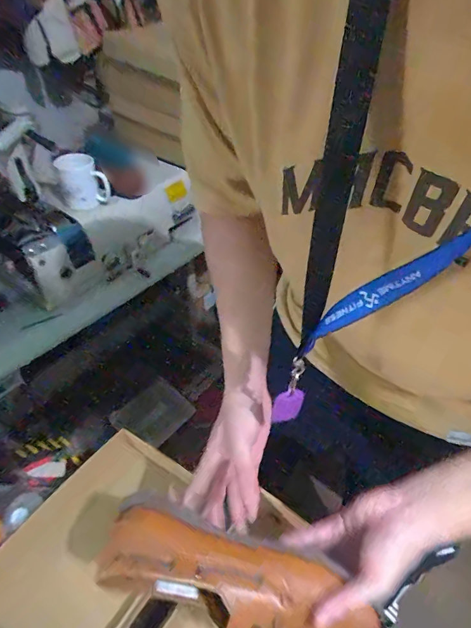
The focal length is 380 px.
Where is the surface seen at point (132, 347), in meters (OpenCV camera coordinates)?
(-0.282, 0.091, 1.048)

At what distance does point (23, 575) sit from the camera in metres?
0.56

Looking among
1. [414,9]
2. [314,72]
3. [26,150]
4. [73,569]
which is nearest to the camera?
[414,9]

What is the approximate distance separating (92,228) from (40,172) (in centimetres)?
15.6

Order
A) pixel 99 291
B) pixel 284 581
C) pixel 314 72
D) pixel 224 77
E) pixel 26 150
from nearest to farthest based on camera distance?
pixel 314 72
pixel 224 77
pixel 284 581
pixel 26 150
pixel 99 291

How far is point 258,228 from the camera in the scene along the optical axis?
464 mm

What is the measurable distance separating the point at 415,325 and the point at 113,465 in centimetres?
57.8

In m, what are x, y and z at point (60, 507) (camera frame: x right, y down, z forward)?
(-0.282, 0.312, 0.619)

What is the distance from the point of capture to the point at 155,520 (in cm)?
37.2

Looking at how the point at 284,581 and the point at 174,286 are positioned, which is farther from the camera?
the point at 174,286

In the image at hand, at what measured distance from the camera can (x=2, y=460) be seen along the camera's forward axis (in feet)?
3.06

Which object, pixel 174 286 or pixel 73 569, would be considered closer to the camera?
pixel 73 569

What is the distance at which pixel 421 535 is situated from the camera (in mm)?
361

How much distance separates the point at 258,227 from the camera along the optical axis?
1.522 feet

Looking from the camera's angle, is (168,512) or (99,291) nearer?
(168,512)

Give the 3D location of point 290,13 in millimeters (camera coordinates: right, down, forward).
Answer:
(30, -165, 210)

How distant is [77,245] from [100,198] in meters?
0.12

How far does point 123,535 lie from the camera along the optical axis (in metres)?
0.36

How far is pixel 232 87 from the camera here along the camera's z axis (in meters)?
0.26

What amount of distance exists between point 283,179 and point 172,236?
741 millimetres

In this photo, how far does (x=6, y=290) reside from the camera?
0.82 m

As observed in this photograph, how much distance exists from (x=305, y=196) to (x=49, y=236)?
2.073 ft

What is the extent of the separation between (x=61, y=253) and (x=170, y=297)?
14.33 inches
